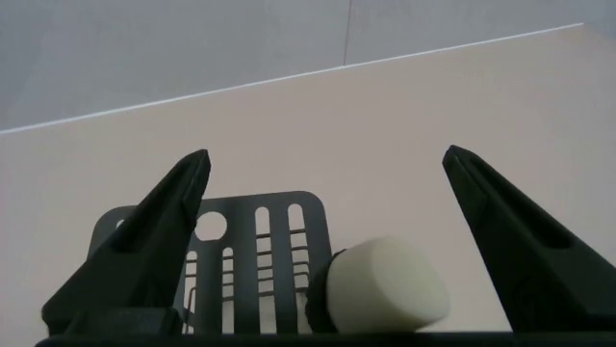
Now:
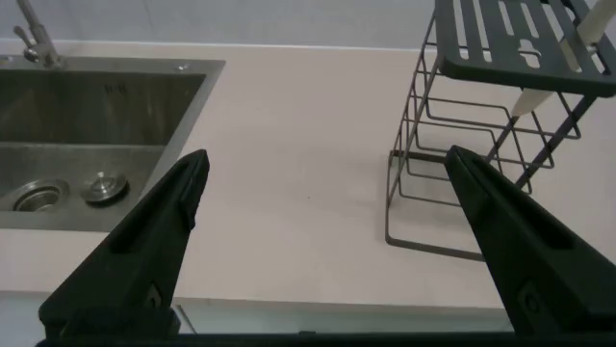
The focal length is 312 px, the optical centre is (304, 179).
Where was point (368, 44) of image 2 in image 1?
[186, 98]
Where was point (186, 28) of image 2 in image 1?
out of view
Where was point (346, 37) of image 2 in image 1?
[155, 96]
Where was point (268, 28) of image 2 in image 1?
[37, 110]
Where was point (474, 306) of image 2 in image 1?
out of view
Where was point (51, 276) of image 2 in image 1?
out of view
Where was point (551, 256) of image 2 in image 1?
on the gripper
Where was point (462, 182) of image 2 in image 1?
on the gripper
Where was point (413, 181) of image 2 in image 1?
out of view
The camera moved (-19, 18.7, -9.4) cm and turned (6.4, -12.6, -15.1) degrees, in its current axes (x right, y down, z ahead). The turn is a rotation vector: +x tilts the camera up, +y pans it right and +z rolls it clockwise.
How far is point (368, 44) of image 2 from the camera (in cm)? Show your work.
Match in image 1: (186, 98)
Lens distortion: small
With the camera's turn undone = (186, 98) rotated by (-6.4, 12.6, 15.1) degrees = (279, 120)
Parallax in x = 279 - 368 = -89 px
Pixels from centre = 279 - 304 = -25 px
Depth = (focal length * move right - pixels from centre * move ahead) / parallax = (312 * (-19) - (-25) * (-9.4)) / (-89) = (-5928 - 235) / (-89) = -6163 / (-89) = 69.2 cm
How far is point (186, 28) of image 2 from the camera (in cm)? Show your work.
Match in image 1: out of view, so can't triangulate
Depth ~ 67.6 cm
